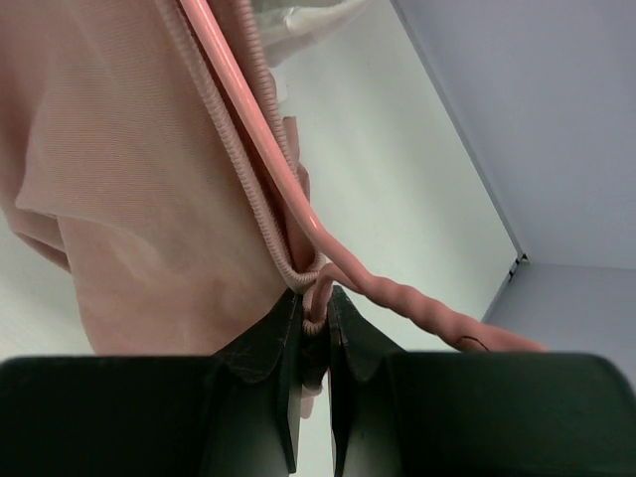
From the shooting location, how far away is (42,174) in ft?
0.57

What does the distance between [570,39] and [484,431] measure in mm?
567

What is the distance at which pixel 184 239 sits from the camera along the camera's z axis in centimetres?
17.6

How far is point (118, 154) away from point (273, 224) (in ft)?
0.26

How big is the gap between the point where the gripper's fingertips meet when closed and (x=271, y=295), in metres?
0.02

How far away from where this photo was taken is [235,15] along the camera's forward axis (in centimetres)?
11.1

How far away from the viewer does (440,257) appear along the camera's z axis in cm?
58.6

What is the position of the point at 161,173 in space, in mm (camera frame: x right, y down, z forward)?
(-64, -26, 162)

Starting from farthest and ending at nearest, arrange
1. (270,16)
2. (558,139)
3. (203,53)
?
1. (558,139)
2. (270,16)
3. (203,53)

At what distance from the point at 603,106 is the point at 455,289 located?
12.14 inches

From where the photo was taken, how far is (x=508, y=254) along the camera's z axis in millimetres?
692

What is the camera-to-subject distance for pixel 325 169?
1.526 feet

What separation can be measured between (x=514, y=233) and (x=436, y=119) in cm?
28.2

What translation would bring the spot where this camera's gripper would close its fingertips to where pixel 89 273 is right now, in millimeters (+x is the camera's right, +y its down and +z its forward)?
(-118, -1, 56)

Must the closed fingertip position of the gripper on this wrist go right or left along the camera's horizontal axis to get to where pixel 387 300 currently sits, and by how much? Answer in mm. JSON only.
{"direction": "right", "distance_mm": 21}

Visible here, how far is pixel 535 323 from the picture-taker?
0.65 meters

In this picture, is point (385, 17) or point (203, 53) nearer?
point (203, 53)

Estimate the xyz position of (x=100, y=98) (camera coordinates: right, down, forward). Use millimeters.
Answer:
(-85, -55, 155)

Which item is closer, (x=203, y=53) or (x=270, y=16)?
(x=203, y=53)

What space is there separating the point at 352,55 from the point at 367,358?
480 millimetres

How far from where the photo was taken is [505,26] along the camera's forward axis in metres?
0.48

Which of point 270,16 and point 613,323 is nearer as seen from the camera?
point 270,16

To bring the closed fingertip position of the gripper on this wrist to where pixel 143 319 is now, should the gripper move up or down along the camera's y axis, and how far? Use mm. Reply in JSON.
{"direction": "down", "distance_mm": 22}

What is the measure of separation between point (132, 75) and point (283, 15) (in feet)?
0.28

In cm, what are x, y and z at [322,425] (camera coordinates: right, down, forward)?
(1.0, 22.7, 46.9)

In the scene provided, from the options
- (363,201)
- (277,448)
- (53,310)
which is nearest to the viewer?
(277,448)

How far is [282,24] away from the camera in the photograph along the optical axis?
0.19 meters
